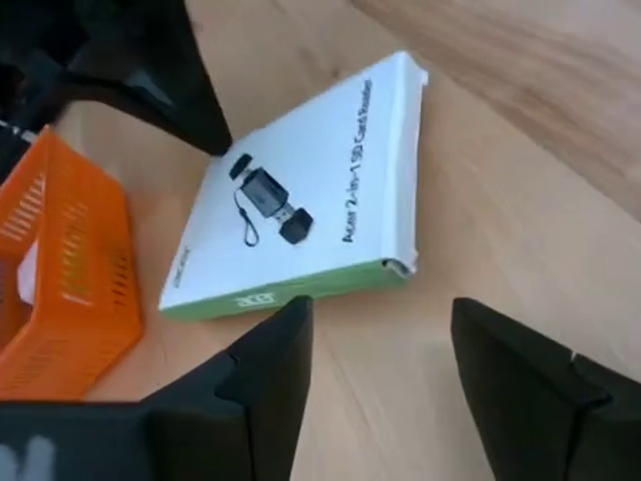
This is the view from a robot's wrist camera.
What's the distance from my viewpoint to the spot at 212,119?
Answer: 0.205 m.
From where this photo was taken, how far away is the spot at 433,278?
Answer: 0.138 m.
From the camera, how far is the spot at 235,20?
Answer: 0.296 m.
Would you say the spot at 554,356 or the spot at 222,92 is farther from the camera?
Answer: The spot at 222,92.
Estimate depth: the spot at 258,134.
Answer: 0.200 m.
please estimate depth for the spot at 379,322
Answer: 0.144 m.
